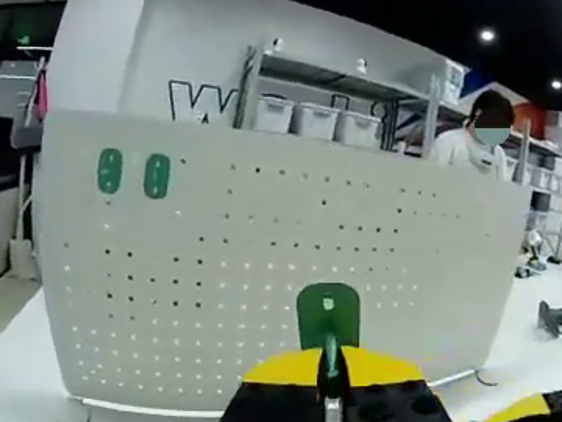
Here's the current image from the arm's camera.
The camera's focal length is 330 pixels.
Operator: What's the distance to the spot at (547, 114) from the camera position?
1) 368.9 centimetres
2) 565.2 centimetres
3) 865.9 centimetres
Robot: 1
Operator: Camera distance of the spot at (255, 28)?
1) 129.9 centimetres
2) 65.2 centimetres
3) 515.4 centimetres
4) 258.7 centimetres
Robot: 4
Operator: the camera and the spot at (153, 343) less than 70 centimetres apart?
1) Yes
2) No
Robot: 1
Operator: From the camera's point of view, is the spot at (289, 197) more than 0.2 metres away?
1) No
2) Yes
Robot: 2
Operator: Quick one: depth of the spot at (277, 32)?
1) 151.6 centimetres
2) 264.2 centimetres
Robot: 2
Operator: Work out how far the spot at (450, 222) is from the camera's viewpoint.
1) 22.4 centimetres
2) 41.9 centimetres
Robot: 2
